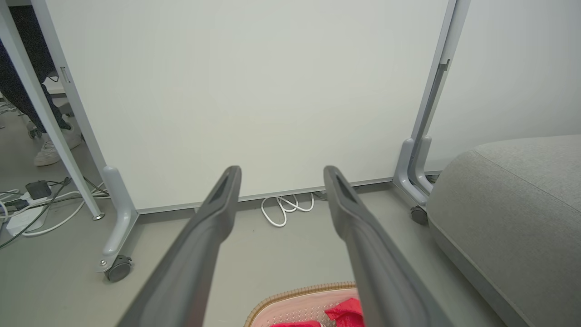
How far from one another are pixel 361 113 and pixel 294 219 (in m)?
0.41

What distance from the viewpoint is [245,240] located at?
27.43 inches

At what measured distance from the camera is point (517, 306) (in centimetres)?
38.8

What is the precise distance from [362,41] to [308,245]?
602 millimetres

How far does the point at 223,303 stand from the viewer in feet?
1.74

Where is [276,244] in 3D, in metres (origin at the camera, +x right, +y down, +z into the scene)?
(-0.040, 0.270, 0.682)

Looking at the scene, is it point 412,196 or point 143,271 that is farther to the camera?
point 412,196

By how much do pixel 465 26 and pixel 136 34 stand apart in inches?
34.36

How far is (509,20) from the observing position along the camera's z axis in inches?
25.20

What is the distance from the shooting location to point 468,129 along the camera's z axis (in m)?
0.83

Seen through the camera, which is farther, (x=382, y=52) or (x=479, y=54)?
(x=479, y=54)

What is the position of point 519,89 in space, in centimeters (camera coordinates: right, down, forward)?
(85.1, -24.7, 78.1)

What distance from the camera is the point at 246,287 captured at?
1.857 ft

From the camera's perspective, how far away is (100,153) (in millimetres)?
590

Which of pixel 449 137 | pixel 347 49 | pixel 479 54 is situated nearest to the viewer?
pixel 347 49

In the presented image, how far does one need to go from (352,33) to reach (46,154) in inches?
61.46

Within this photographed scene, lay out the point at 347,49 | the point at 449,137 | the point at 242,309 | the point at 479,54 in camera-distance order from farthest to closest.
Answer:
the point at 449,137 > the point at 479,54 > the point at 347,49 > the point at 242,309

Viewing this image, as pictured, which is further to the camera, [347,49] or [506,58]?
[506,58]

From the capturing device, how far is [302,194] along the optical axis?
0.89 m

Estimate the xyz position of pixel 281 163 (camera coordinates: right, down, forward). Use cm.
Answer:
(-2.5, 2.2, 72.1)

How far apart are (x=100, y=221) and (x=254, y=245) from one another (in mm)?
564

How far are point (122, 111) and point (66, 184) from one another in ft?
2.28

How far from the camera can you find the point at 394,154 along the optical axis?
804mm
